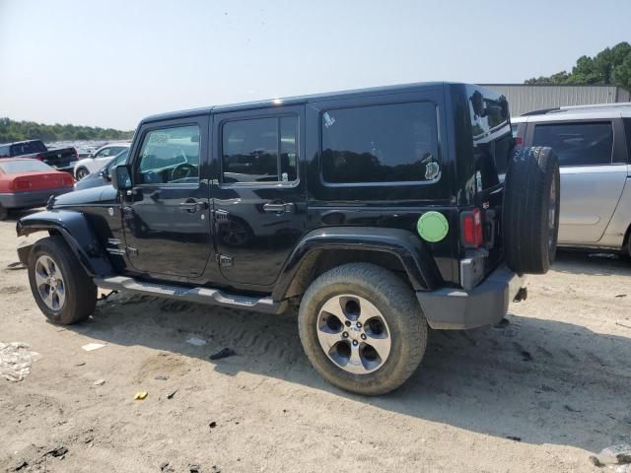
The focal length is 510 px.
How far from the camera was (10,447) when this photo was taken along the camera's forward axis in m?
3.06

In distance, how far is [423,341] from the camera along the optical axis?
321cm

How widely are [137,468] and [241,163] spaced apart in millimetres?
2158

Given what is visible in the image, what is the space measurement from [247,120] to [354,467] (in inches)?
97.3

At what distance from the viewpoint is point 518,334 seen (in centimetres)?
432

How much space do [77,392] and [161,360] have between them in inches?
26.9

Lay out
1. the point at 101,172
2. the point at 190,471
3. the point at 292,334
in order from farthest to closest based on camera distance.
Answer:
the point at 101,172 → the point at 292,334 → the point at 190,471

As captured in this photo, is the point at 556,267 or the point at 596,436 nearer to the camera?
the point at 596,436

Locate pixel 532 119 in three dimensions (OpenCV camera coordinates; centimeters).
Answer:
(274, -147, 643)

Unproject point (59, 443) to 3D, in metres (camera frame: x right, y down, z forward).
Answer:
(-1.54, 1.25, 3.07)

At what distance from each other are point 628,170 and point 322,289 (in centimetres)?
439

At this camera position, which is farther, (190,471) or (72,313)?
(72,313)

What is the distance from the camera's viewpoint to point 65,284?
4.75 meters

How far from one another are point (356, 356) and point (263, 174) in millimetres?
1453

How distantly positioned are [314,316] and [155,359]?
158 centimetres

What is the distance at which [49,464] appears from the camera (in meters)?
2.88

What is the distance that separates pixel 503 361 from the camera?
3.87 metres

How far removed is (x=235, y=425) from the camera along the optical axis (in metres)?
3.19

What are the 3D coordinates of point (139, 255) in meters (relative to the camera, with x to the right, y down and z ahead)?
(-1.57, 0.17, 4.55)

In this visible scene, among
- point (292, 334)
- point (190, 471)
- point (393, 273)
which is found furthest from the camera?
point (292, 334)

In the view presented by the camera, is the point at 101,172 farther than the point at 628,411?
Yes

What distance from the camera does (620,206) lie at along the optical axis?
5.85m

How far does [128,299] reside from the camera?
5.80 meters
